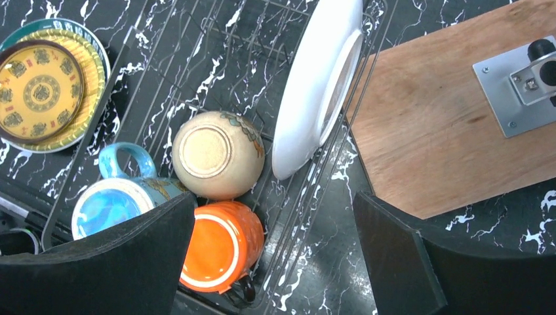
Query: If a tool sweeps the orange mug leftward in the camera image, does the orange mug get closer to the metal bracket?
1) no
2) yes
Result: 1
Query: In a 180-degree rotated copy of this photo, is the gripper to the left of the metal bracket?
1) yes
2) no
Result: 2
